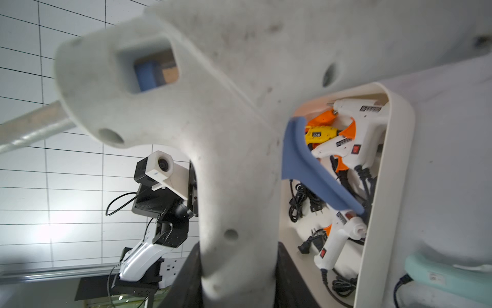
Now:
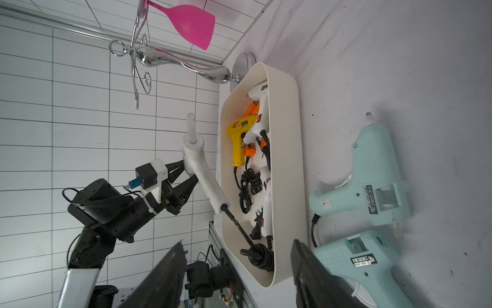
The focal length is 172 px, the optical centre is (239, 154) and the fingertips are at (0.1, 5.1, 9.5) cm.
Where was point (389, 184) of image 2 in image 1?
out of view
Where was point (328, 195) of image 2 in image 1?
[443, 273]
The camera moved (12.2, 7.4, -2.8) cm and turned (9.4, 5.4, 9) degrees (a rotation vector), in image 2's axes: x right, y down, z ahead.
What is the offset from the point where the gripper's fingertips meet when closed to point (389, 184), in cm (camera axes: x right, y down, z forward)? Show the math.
In image 1: out of view, so can't triangulate
Depth ≈ 17.9 cm
Right of the camera ≈ 15.7 cm
Down from the camera ≈ 3.0 cm
Offset = (right, down, depth) - fingertips = (15.7, 3.0, 17.9) - (0.1, 5.1, 9.5) = (15.6, -2.1, 8.4) cm
If I closed now, would that point be between the fingertips? no
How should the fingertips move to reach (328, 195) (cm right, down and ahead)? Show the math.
In image 1: (443, 273)
Lens distortion: small
Corrected for the turn = (443, 273) rotated by (-9.4, -5.4, -9) degrees = (445, 269)
Parallax in x = 445 - 328 = 117 px
Pixels from centre = 445 - 239 = 206 px
Depth = (focal length · move right - pixels from centre · move ahead) / parallax = (172 · 12.2 - 206 · (-2.8)) / 117 = (2098.4 - (-576.8)) / 117 = 2675.2 / 117 = 22.9 cm
Right of the camera ≈ 11.9 cm
Down from the camera ≈ 5.2 cm
Offset = (right, down, depth) - fingertips = (11.9, 5.2, 22.9) - (0.1, 5.1, 9.5) = (11.8, 0.1, 13.4) cm
If I closed now, would that point be between the fingertips? no
